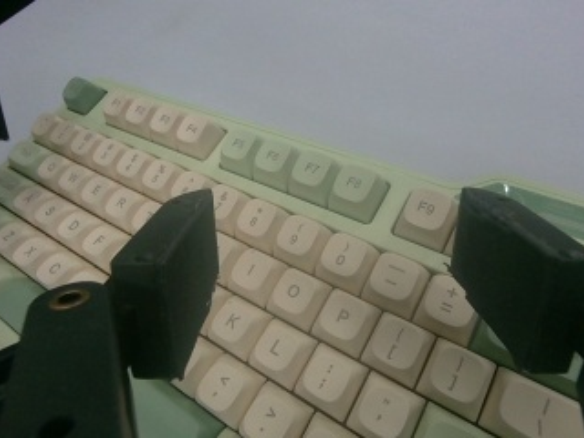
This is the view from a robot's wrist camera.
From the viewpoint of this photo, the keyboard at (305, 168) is 156mm away.
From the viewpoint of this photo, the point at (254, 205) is 156mm away.
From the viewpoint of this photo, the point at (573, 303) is 68mm away.
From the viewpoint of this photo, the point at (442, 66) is 228mm away.
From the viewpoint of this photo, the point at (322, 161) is 155mm away.
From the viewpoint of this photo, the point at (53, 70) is 326mm away.
